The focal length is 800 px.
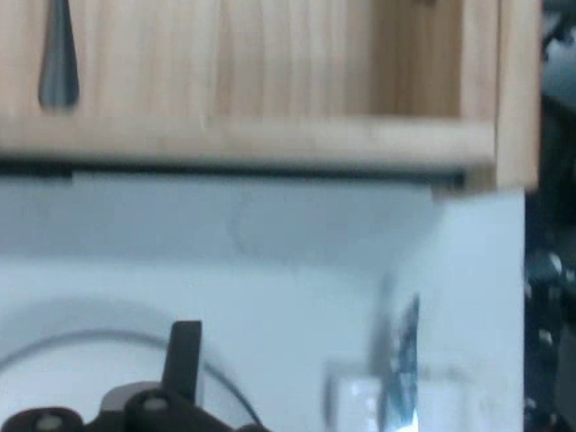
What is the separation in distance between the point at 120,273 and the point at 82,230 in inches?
1.16

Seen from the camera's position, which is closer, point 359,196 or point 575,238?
point 359,196

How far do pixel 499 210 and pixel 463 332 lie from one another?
0.216 ft

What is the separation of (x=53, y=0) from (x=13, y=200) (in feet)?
0.346

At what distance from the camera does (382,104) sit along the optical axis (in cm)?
41.7

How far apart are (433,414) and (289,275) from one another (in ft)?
0.319

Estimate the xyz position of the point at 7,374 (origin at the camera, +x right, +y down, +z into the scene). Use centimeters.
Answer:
(-13.7, 7.7, 38.8)

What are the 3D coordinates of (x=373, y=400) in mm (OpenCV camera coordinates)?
(42, 91, 401)

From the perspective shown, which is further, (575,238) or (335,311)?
(575,238)

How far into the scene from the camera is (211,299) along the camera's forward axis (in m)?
0.413

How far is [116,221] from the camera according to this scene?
1.353 feet

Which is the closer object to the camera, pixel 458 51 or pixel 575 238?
pixel 458 51

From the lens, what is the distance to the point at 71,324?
40.7cm

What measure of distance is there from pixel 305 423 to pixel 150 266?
4.43 inches

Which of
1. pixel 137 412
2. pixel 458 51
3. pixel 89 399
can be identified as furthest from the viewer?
pixel 89 399

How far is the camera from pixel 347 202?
1.380 ft

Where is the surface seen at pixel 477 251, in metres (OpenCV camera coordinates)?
(0.097, 0.018, 0.423)

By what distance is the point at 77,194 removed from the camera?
1.351ft

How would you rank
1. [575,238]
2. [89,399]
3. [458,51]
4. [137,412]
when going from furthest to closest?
[575,238] → [89,399] → [458,51] → [137,412]

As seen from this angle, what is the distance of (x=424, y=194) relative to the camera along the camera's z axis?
16.67 inches

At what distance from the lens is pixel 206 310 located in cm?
41.3

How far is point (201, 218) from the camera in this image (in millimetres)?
415

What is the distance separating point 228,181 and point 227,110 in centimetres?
3.7
